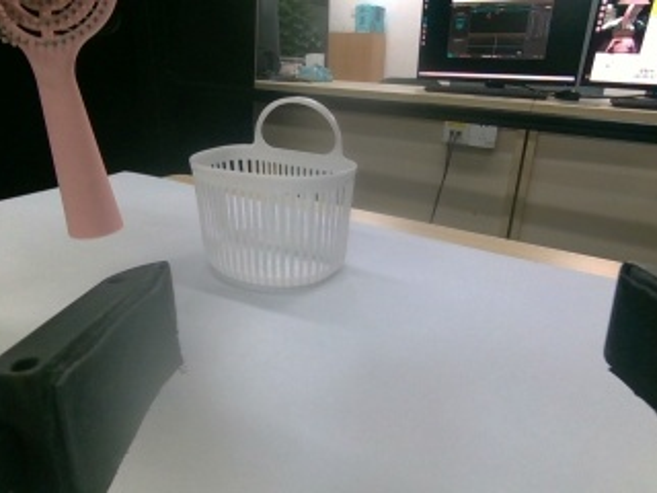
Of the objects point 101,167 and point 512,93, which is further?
point 512,93

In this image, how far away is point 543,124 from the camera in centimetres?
100.6

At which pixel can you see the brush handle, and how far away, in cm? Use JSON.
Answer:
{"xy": [70, 155], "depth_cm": 25.5}

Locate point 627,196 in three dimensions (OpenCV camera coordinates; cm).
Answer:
(90.4, -15.2, 129.8)

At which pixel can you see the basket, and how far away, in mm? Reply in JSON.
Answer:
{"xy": [272, 210], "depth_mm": 332}

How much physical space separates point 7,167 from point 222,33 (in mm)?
674

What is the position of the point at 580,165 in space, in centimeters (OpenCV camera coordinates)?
(77.7, -25.0, 133.4)

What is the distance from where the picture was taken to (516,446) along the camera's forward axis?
8.54 inches

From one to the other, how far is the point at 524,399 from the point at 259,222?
213 millimetres

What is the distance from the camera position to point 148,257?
0.417m

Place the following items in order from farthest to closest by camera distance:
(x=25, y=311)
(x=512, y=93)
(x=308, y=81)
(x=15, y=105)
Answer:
(x=308, y=81)
(x=512, y=93)
(x=15, y=105)
(x=25, y=311)

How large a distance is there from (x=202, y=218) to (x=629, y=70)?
1630 mm

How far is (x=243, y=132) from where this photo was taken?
1445mm

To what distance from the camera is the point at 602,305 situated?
34.0cm

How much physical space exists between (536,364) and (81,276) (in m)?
0.358

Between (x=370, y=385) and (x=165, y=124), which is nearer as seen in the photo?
(x=370, y=385)

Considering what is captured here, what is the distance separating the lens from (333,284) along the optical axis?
0.372 meters

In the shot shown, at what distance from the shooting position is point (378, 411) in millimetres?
240

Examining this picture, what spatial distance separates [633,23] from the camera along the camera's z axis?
1.383 meters
